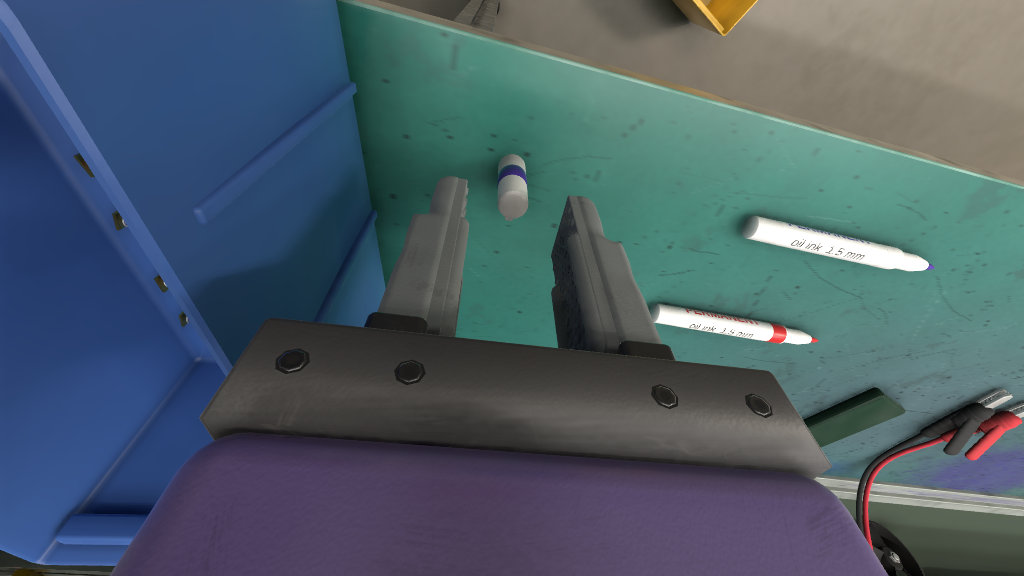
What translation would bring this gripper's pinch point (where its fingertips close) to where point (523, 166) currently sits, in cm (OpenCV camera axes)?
(0.5, -3.0, 2.9)

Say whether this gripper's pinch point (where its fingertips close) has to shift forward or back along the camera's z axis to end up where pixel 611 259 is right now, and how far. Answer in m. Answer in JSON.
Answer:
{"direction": "back", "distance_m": 0.037}

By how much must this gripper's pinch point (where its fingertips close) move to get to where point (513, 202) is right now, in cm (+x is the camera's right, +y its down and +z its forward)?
(0.0, -0.8, 0.6)

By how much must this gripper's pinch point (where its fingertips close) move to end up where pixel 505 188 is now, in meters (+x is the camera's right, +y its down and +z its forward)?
(-0.003, -0.014, 0.008)

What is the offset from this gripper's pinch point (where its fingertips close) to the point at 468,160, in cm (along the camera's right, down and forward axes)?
(-2.1, -3.5, 3.5)

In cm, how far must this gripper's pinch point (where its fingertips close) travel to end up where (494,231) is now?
6.2

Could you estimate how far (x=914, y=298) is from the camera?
24.9 centimetres

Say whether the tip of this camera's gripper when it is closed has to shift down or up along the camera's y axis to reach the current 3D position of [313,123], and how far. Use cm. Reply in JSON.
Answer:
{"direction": "up", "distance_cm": 2.5}

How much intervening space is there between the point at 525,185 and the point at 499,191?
0.012m

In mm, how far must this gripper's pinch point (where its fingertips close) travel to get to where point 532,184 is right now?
51

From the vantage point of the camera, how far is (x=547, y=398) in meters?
0.062

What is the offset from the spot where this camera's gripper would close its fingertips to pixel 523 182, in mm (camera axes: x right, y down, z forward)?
(5, -18, 15)

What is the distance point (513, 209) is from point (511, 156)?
0.123ft

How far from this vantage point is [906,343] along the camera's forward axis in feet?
0.911

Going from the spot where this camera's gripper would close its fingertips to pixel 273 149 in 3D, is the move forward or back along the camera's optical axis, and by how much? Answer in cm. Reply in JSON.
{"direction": "back", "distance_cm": 5.0}

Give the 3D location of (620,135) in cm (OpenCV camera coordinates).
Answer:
(5.1, -7.1, 17.9)

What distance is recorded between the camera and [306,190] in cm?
12.5

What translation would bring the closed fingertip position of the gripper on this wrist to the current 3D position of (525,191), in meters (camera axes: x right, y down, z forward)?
(0.006, -0.013, 0.010)

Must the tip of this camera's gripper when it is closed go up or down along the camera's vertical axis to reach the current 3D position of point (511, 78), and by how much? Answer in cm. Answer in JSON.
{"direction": "up", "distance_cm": 6.2}

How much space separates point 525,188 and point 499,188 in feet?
0.036
